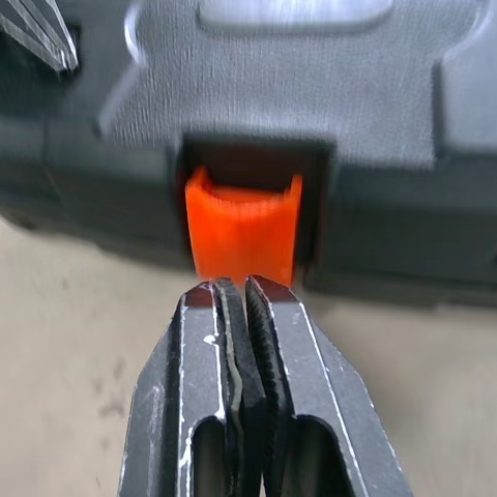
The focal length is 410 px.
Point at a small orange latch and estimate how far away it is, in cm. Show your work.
Position in the image: (242, 230)
Endpoints: (189, 223), (295, 231)
Apparent span = sqrt((295 - 189)**2 + (231 - 223)**2) = 106 px
Physical span ~ 2.9 cm
Depth = focal length * physical span / apparent span = 410 * 2.9 / 106 = 11.2 cm
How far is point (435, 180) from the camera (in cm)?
9.1
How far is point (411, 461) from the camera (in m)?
0.113
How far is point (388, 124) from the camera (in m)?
0.097
